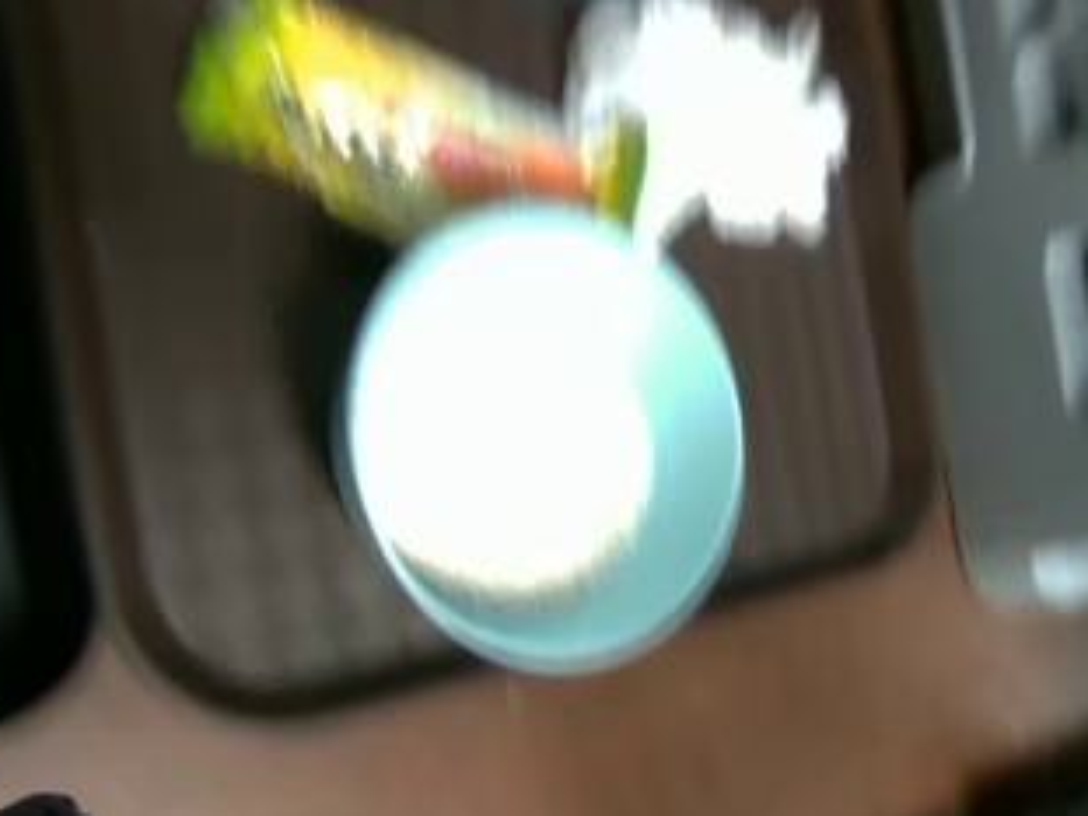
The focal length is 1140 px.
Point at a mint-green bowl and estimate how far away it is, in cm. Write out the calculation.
Position in the image: (544, 260)
Endpoints: (479, 658), (609, 225)
Size in pixels = √((609 − 479)² + (658 − 225)²) = 452 px
True size ≈ 12.8 cm
Depth = focal length × true size / size in pixels = 1140 × 12.8 / 452 = 32.3 cm
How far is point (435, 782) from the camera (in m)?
0.324
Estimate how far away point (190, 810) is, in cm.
28.7
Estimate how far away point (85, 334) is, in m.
0.282
